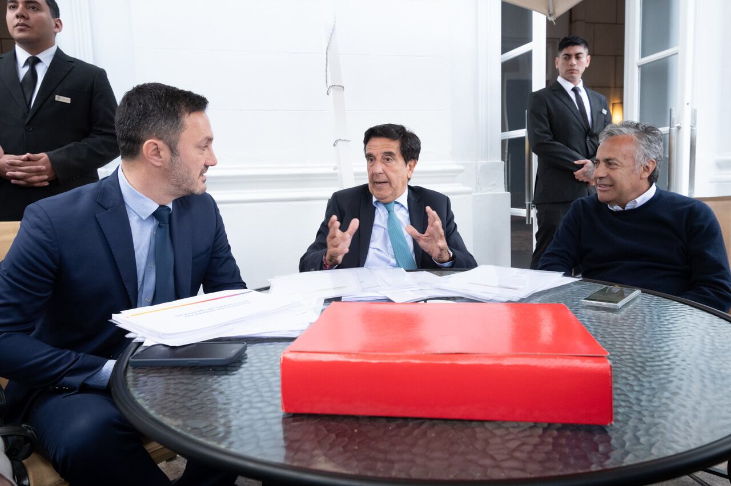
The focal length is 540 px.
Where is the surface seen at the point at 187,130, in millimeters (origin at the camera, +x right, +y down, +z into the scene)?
(-517, -328, 1564)

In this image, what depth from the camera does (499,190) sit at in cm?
411

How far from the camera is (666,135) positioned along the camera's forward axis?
3635 mm

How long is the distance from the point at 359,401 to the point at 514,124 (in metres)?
4.12

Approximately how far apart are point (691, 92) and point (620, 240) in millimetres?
1899

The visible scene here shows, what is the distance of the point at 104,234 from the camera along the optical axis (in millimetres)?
1355

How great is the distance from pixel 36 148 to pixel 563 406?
247cm

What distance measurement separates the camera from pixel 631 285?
1.97 meters

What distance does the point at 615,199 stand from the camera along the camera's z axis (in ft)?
6.90

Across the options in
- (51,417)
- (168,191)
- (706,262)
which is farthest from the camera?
(706,262)

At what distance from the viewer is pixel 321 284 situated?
1.45 metres

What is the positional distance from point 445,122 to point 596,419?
3007mm

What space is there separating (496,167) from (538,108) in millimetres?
701

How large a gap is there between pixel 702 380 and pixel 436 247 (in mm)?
1182

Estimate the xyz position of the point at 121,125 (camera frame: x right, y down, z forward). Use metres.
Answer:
(-0.69, -0.33, 1.53)

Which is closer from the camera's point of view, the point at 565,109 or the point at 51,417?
the point at 51,417

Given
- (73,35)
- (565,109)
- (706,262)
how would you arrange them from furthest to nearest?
(565,109), (73,35), (706,262)

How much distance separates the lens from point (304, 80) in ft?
10.5

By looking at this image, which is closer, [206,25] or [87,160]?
[87,160]

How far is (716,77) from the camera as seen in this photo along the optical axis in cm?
350

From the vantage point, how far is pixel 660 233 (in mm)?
1979

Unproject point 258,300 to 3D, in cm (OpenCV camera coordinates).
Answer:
(-24, 13, 122)

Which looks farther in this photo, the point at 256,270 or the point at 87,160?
the point at 256,270
